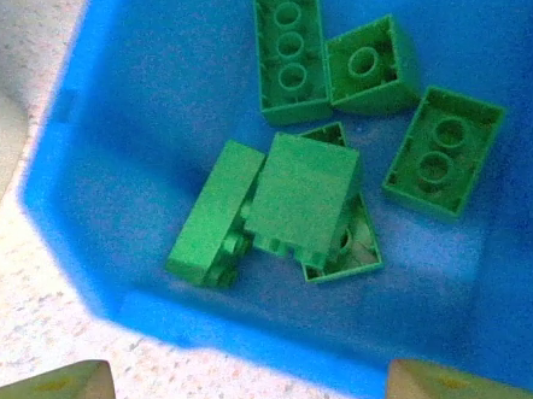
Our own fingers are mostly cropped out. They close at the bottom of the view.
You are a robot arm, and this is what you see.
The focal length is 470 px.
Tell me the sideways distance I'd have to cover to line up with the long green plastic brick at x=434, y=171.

That's 7.7 centimeters to the right.

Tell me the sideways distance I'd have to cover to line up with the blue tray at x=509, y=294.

That's 7.9 centimeters to the right.

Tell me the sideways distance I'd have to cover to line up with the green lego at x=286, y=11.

That's 1.9 centimeters to the right.

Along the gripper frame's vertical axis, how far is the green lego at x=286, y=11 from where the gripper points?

5.8 centimeters up in the wrist view.

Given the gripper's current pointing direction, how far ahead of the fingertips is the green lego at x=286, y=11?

About 17.1 centimeters, forward only.

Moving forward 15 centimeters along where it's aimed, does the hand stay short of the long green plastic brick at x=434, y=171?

Nope

